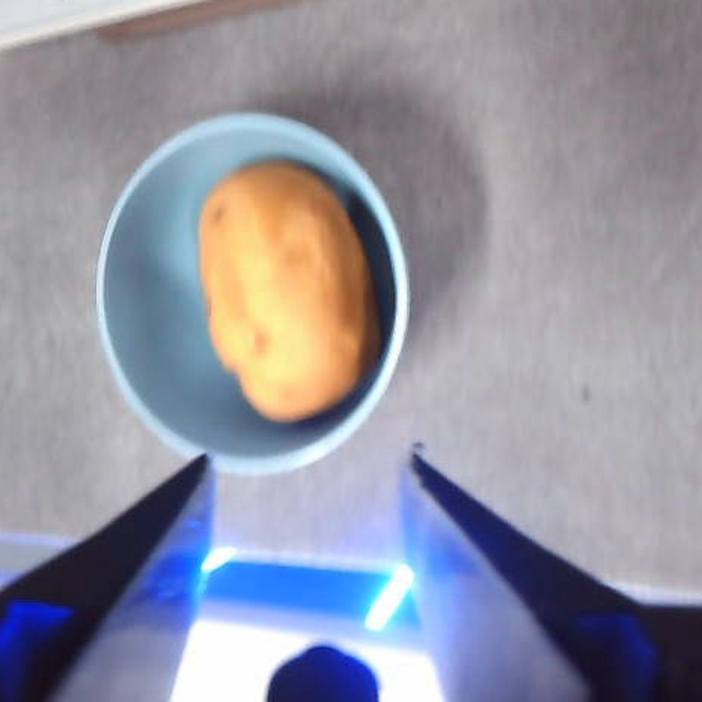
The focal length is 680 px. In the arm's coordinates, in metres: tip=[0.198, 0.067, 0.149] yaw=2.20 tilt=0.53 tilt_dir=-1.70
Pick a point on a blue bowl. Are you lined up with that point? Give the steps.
Blue bowl: pixel (145, 356)
Spot straight below the gripper: (314, 469)
Offset right in the picture ~ -0.111 m
Offset up in the picture ~ 0.016 m
Picture right, in the arm's axes = (cos(yaw), sin(yaw)) = (cos(2.20), sin(2.20)) = (-0.589, 0.808)
Picture up, in the arm's axes = (-sin(yaw), cos(yaw)) = (-0.808, -0.589)
Move = offset right * picture right + offset up * picture up = -0.111 * (-0.589, 0.808) + 0.016 * (-0.808, -0.589) = (0.052, -0.099) m
Goal = tip + move = (0.198, 0.067) + (0.052, -0.099) = (0.250, -0.032) m
Distance to move = sqrt(0.052**2 + (-0.099)**2) = 0.112 m
Lined up (within 0.02 m)? 0.112 >= 0.02, so no
